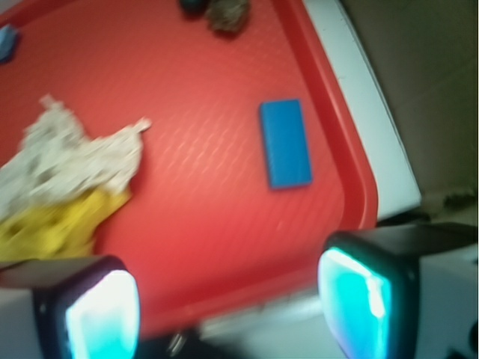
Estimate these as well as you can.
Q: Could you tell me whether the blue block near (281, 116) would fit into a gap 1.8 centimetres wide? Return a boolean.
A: False
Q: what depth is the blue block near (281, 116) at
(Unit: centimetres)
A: 19.1 centimetres from the camera.
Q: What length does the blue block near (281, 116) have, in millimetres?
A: Around 67 millimetres, longest side.
